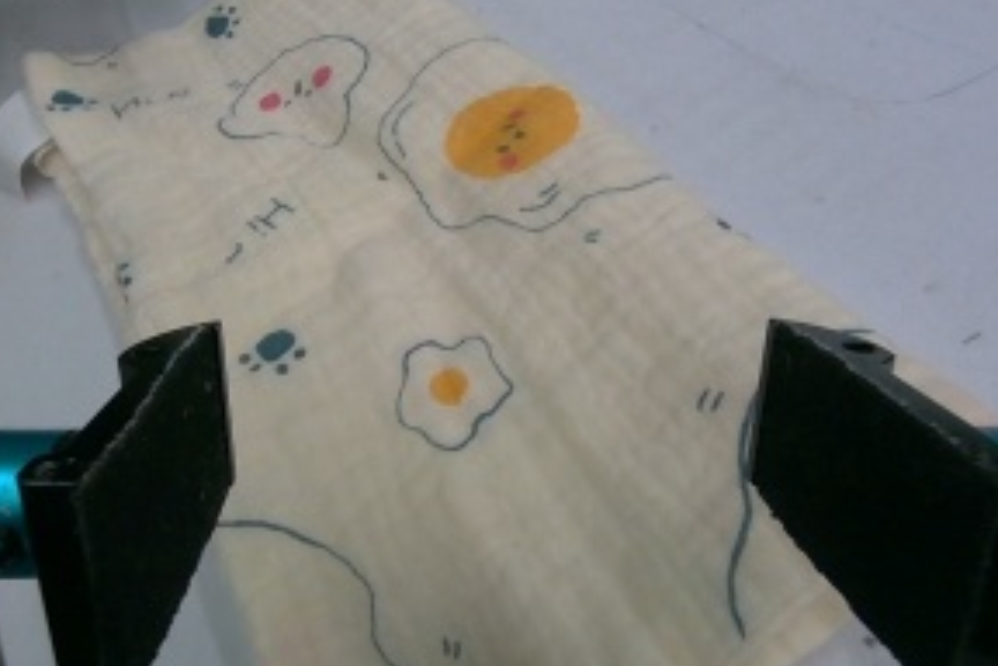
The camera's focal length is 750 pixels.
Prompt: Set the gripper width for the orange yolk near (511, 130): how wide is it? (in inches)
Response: 1.5 in.

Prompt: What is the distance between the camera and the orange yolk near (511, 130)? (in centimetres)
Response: 20.1 cm.

